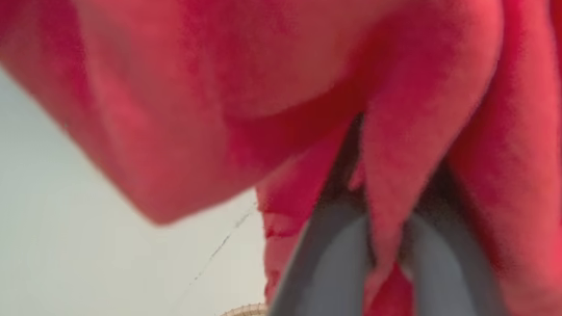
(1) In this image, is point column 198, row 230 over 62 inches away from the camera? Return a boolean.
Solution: false
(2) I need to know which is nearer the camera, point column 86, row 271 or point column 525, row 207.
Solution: Point column 525, row 207 is in front.
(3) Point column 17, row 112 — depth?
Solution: 47.0 inches.
